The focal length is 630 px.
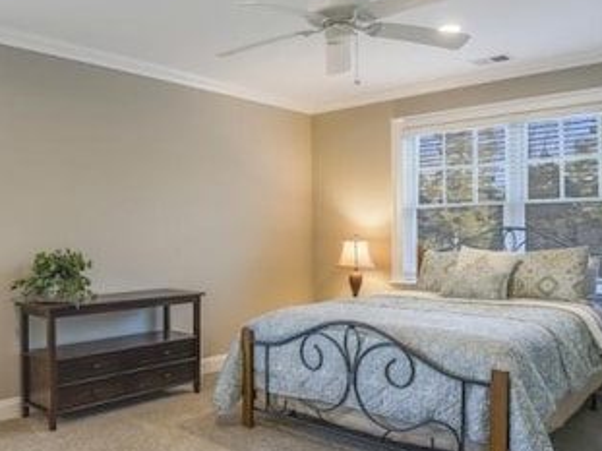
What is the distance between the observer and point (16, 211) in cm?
413

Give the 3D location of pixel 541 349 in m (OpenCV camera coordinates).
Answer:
(1.21, 0.63, 3.27)

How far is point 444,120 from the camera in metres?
5.68

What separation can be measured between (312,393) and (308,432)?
38 cm

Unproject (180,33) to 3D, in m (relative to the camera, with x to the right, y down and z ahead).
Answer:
(-0.81, -1.28, 4.18)

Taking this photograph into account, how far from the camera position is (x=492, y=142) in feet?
18.0

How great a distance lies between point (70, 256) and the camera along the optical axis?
4.14m

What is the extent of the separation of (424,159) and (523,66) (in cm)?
118

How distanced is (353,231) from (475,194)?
4.13ft

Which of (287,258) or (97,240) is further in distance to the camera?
(287,258)

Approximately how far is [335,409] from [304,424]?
480 mm

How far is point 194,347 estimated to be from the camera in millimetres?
4706

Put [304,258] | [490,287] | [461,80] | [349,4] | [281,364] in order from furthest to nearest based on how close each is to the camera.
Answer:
[304,258], [461,80], [490,287], [281,364], [349,4]

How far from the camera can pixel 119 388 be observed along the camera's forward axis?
4.20 meters

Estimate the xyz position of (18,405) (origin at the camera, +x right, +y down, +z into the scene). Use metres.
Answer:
(-1.91, 1.22, 4.14)

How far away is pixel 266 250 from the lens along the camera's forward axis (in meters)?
6.06

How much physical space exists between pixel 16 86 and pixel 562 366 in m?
3.78

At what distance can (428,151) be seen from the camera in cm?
589

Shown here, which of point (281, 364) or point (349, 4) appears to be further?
point (281, 364)

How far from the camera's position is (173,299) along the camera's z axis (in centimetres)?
454

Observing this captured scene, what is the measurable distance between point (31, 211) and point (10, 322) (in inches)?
29.8

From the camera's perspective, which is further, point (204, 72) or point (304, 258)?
point (304, 258)

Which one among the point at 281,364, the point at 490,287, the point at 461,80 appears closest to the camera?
the point at 281,364
